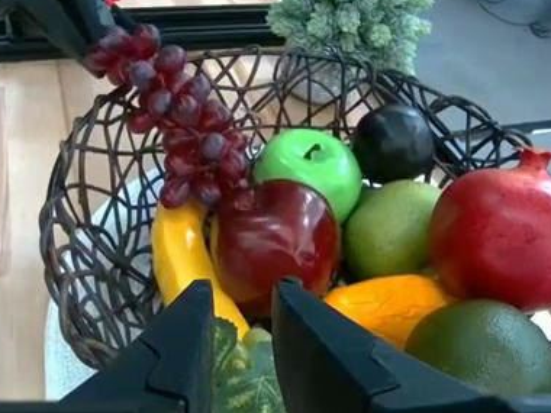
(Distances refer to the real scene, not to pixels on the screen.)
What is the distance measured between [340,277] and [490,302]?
11.2 cm

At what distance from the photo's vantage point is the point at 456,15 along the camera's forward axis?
9.533ft

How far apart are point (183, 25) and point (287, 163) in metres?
0.332

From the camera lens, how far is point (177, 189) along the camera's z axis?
28.4cm

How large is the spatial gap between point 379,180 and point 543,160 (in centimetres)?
10.3

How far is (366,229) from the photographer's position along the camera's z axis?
0.320 meters

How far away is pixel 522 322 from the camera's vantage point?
0.229 meters

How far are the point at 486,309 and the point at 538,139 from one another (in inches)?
85.72

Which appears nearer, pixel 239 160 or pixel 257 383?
pixel 257 383

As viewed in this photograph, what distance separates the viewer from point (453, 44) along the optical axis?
8.637 ft

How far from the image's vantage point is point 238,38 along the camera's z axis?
22.58 inches

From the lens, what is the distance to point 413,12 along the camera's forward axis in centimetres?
47.5

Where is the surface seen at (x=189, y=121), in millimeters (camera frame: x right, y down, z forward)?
(-50, -49, 267)

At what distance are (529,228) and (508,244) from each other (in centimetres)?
1.3

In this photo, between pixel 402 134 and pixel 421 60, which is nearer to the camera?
pixel 402 134

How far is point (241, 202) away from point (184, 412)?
0.215 meters

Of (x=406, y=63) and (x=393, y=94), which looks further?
(x=406, y=63)

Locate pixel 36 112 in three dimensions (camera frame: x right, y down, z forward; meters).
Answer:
(-0.228, -0.091, 0.428)

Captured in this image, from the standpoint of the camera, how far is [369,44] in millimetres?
449

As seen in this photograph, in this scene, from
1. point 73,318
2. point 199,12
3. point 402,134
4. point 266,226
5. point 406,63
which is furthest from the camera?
point 199,12

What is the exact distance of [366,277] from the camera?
0.322 metres

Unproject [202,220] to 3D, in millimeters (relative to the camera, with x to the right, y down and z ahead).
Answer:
(-47, 9, 297)

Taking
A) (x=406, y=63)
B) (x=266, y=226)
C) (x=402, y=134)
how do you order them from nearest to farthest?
(x=266, y=226) → (x=402, y=134) → (x=406, y=63)
